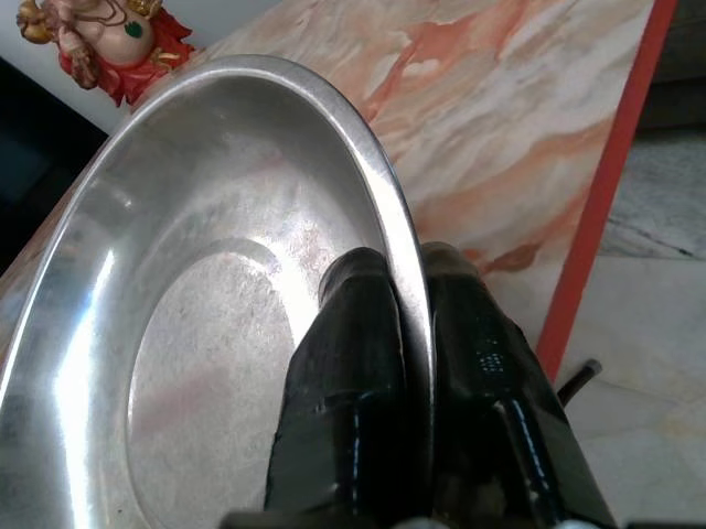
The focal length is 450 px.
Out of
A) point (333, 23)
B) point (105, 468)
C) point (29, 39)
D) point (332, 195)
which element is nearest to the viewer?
point (332, 195)

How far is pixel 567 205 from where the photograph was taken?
144 mm

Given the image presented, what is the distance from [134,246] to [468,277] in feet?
0.526

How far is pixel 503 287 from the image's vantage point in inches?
5.53

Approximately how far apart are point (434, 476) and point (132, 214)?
6.65 inches

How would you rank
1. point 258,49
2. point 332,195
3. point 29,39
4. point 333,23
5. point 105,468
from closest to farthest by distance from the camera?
point 332,195 → point 105,468 → point 333,23 → point 258,49 → point 29,39

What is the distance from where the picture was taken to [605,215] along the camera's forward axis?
0.485 feet

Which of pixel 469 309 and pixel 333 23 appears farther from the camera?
pixel 333 23

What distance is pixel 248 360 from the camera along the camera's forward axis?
0.133 metres

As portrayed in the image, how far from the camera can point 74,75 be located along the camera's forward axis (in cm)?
118.8

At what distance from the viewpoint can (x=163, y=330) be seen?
17.3cm

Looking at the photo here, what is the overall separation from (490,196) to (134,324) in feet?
0.503

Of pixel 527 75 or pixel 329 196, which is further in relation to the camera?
pixel 527 75

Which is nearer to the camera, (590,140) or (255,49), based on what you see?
(590,140)

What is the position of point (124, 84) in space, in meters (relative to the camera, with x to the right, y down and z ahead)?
(-0.662, -0.504, 1.277)

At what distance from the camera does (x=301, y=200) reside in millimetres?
139

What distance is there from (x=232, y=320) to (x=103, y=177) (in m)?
0.091

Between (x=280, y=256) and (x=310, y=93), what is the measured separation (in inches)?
2.17

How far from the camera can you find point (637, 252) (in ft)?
2.979

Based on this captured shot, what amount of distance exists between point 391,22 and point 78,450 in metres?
0.308

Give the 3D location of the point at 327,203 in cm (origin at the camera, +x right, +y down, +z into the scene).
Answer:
(-0.8, -1.7, 13.4)

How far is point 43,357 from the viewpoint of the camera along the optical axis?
0.616 feet

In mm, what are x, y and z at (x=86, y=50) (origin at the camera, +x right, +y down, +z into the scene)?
(-719, -563, 1193)
